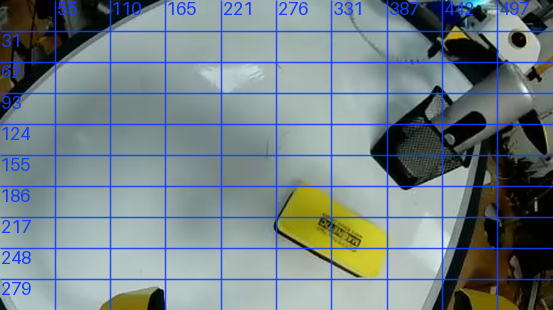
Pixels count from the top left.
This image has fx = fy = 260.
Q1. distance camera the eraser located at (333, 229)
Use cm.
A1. 22.3 cm.

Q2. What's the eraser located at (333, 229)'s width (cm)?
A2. 5.1 cm.

